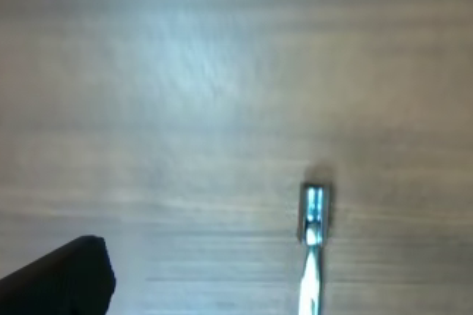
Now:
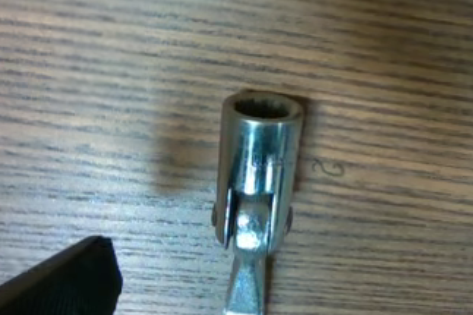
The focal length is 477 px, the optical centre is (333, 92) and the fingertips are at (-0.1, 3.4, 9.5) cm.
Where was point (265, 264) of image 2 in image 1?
[318, 251]
